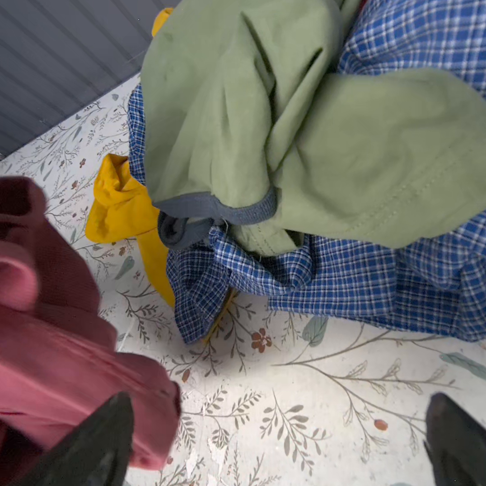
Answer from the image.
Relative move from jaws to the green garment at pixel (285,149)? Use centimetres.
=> right: 0.4 centimeters; up: 5.4 centimeters; forward: 9.8 centimeters
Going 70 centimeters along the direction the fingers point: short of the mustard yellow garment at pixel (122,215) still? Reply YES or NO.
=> NO
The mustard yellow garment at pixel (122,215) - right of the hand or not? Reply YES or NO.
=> NO
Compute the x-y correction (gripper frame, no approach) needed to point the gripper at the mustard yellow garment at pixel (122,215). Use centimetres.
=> left: 19.1 centimeters; down: 6.0 centimeters
